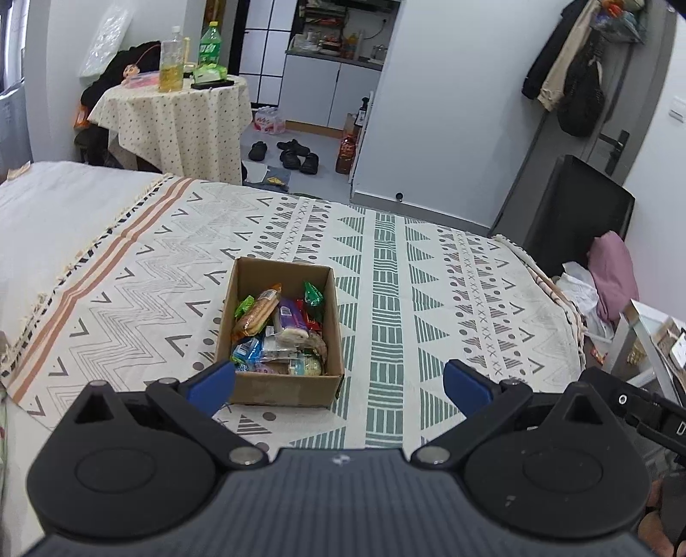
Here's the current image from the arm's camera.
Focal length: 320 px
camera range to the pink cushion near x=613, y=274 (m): 0.707
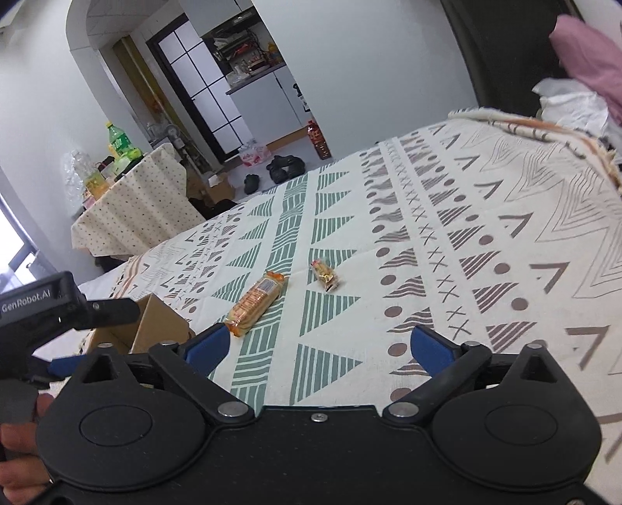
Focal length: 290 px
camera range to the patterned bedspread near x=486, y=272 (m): 0.254
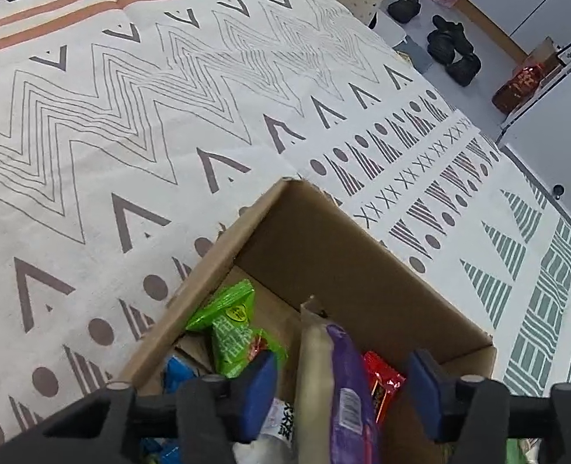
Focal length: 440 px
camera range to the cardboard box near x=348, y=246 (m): 0.225
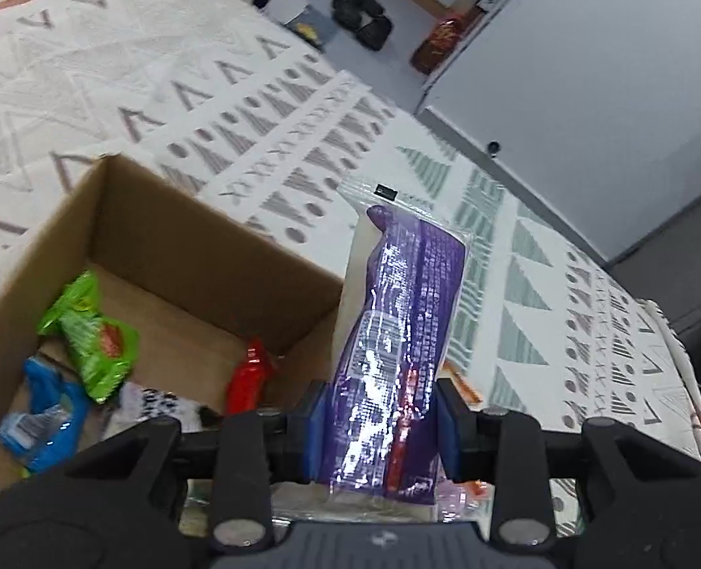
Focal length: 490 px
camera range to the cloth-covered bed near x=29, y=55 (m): 0.338
